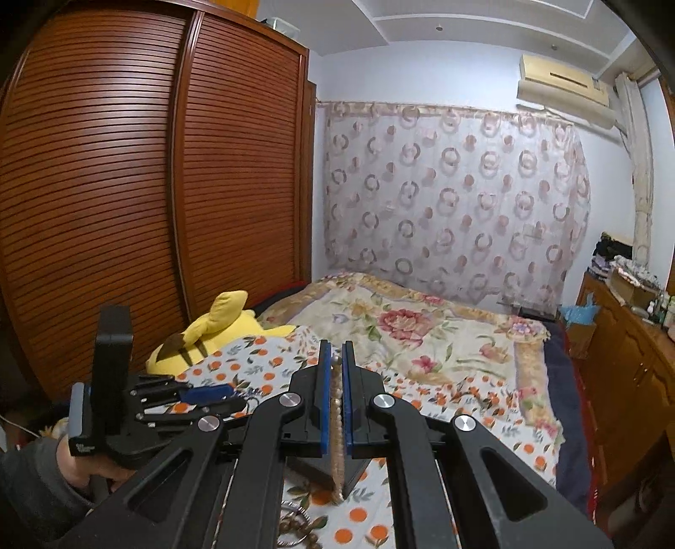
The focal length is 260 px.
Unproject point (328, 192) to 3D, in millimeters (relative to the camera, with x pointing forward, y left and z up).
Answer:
(2285, 72, 845)

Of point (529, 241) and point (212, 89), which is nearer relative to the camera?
point (212, 89)

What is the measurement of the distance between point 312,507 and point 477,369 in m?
0.856

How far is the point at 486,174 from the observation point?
5.256 feet

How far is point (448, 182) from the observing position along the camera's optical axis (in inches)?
69.72

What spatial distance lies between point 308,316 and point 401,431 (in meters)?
1.078

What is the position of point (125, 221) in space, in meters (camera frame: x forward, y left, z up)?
(0.617, 0.676, 0.206)

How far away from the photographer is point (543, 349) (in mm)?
908

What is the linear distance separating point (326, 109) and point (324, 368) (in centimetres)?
252.6

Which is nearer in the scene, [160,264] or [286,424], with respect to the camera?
[286,424]

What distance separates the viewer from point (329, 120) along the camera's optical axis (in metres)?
2.031

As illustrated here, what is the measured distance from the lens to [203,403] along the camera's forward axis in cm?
19.7

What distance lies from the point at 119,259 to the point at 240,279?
560mm

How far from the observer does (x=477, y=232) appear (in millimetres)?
1781

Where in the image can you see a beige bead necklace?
(336, 439)

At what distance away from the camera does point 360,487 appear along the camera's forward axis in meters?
0.261

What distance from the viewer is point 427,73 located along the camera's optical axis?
151.0cm
